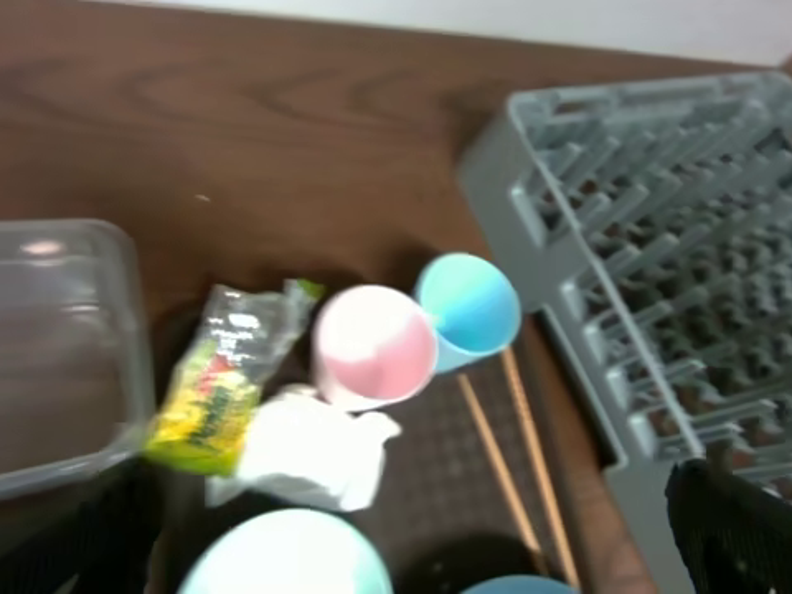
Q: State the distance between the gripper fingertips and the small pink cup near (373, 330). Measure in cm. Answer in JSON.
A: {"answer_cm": 26.8}
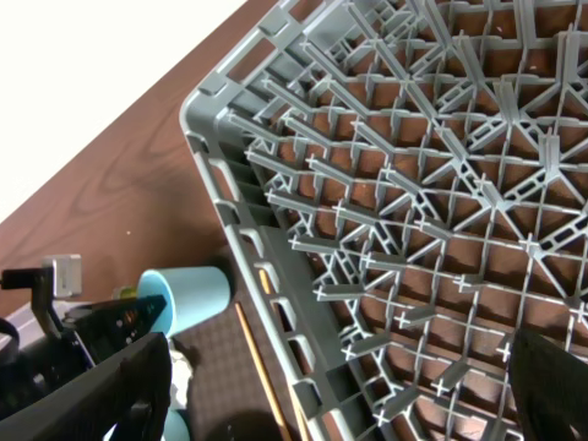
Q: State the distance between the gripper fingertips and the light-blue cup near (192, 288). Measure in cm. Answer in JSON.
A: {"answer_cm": 38.8}
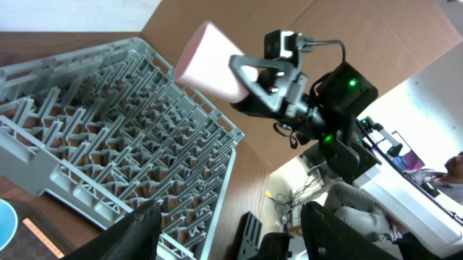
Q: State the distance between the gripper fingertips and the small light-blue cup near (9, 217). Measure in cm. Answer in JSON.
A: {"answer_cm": 32.2}
